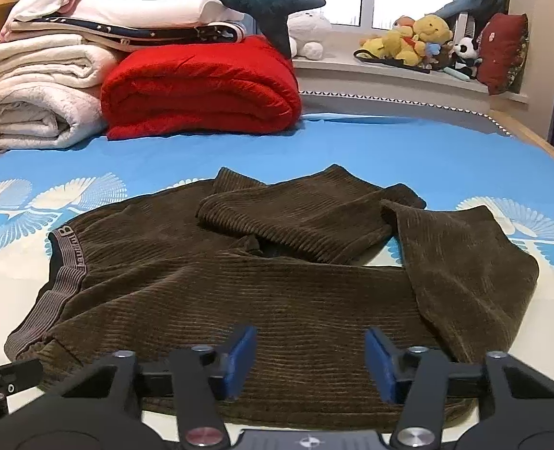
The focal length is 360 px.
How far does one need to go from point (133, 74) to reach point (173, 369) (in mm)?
995

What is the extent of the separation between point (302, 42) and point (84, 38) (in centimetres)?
86.7

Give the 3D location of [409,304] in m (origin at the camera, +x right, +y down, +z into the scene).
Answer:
(0.167, 0.100, 0.426)

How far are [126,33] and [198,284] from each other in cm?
91.0

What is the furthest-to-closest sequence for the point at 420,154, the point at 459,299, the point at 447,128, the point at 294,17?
the point at 294,17 → the point at 447,128 → the point at 420,154 → the point at 459,299

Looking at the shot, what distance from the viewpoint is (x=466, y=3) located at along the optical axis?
1.406 metres

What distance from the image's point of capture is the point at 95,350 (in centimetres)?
34.4

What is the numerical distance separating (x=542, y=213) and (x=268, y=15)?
940mm

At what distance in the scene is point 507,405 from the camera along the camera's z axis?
2.21 inches

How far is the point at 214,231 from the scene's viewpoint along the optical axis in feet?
1.846

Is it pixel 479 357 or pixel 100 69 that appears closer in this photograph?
pixel 479 357

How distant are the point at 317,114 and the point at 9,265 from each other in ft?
3.177

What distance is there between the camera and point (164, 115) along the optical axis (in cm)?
98.5

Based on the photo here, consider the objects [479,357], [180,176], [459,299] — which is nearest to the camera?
[479,357]

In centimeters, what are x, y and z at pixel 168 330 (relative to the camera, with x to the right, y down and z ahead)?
(-12.6, 11.8, 38.7)

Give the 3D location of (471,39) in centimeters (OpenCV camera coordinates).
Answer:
(85.2, -86.6, 130.4)

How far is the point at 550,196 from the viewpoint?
0.701 metres

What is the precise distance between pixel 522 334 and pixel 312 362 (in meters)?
0.290

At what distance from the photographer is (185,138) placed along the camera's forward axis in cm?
97.6

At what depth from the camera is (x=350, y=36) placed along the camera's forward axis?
6.000 feet

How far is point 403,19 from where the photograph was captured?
61.75 inches

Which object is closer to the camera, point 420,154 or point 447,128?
point 420,154

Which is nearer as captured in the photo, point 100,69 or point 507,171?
point 507,171
